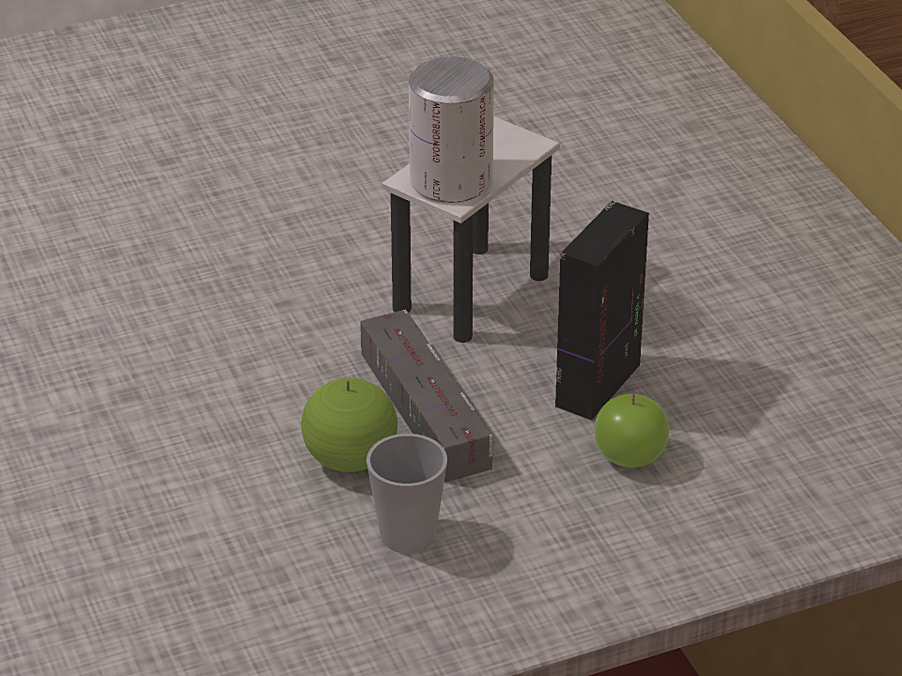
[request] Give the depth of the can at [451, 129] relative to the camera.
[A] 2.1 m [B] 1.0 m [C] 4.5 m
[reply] A
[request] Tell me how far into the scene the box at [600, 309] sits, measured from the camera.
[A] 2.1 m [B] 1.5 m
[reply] A
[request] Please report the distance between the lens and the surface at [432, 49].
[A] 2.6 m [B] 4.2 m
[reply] A
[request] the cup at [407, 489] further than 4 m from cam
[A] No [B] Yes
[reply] A
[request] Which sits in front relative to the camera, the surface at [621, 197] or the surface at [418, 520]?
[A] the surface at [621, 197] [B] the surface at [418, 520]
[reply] B
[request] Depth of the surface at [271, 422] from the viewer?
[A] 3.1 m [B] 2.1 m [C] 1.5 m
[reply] B
